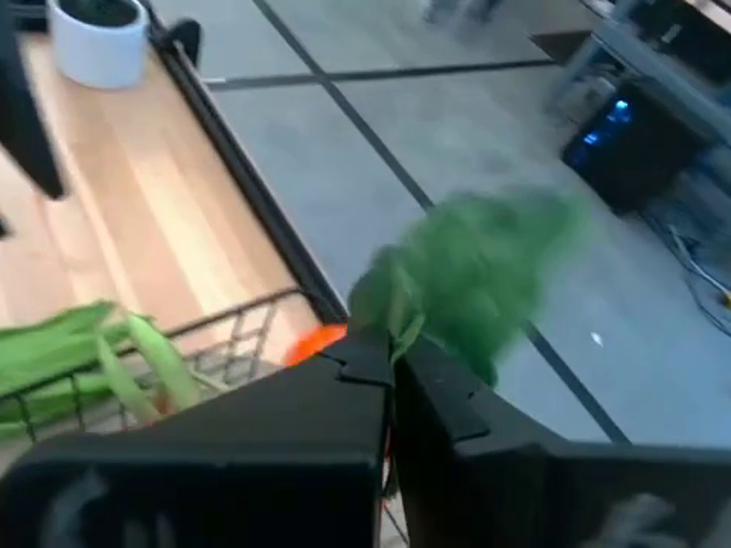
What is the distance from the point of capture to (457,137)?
250.2 cm

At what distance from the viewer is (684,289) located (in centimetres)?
241.7

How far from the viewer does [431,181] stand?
7.163 feet

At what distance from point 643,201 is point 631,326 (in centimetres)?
78.8

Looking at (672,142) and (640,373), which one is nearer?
(640,373)

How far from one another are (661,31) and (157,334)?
310.1 centimetres

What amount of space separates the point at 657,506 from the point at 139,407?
10.46 inches

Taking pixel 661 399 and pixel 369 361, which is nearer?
pixel 369 361

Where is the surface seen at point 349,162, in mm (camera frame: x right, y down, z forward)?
(-71, -463, 2037)

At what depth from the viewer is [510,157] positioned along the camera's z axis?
8.473 ft

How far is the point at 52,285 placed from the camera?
15.41 inches

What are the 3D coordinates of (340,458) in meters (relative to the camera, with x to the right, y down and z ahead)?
(-0.002, 0.014, 0.036)

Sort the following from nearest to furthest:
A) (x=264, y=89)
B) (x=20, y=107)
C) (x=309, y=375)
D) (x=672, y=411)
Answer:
1. (x=309, y=375)
2. (x=20, y=107)
3. (x=672, y=411)
4. (x=264, y=89)

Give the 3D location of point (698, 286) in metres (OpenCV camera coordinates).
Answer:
(1.591, 0.062, 2.491)

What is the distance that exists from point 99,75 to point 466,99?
99.77 inches

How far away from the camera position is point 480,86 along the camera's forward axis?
2.971m

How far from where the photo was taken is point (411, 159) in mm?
2230

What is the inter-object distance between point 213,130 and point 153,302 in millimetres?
240

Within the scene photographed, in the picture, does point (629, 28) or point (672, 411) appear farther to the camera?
point (629, 28)

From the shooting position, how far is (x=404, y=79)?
2655 millimetres

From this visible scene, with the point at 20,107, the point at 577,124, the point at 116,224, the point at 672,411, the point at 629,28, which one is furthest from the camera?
the point at 577,124

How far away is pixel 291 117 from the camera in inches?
81.35

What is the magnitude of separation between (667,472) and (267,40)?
2.667 meters
